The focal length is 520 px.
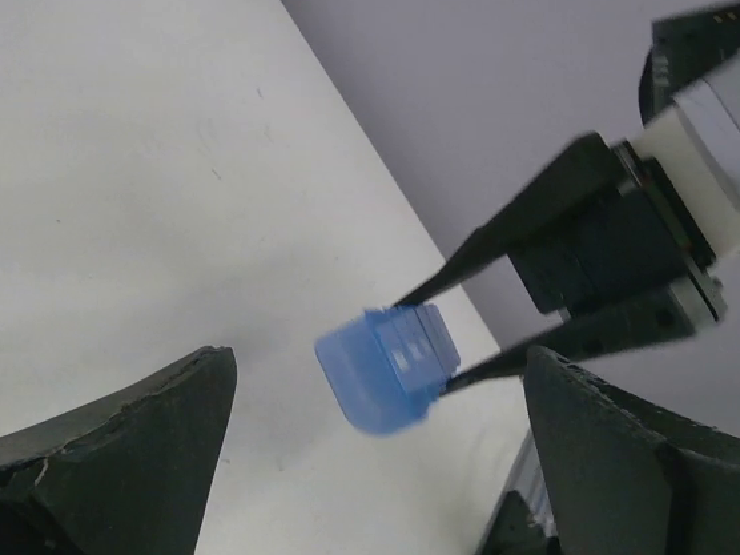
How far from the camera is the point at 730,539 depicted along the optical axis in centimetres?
5.9

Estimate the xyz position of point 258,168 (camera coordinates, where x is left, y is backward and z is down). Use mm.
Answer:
(105, -499, -103)

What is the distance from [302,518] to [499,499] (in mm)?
261

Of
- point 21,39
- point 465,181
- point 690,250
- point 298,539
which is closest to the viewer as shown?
point 690,250

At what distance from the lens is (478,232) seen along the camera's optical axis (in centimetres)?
23.9

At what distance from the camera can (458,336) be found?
62.4 cm

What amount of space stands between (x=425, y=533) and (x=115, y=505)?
403 millimetres

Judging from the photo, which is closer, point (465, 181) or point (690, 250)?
point (690, 250)

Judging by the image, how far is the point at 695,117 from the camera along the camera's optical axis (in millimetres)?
155

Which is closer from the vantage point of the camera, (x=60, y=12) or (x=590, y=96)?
(x=60, y=12)

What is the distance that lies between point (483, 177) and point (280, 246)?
13.04 inches

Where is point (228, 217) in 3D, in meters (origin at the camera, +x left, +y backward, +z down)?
(0.119, -0.439, -0.050)

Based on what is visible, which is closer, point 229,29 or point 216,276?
point 216,276

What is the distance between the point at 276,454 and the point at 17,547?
0.32m

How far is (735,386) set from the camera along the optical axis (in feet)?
2.04

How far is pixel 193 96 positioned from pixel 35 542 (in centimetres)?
47.5

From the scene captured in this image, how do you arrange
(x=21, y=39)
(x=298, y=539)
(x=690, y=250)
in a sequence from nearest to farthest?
(x=690, y=250), (x=298, y=539), (x=21, y=39)

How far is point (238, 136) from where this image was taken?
1.640 feet

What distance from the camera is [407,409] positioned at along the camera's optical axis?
17.2cm

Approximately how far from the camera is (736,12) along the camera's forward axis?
0.23 m

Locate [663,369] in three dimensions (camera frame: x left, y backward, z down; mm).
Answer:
(-376, -655, 118)

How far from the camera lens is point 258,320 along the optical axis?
1.350 ft

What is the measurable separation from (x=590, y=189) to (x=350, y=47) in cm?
59.2
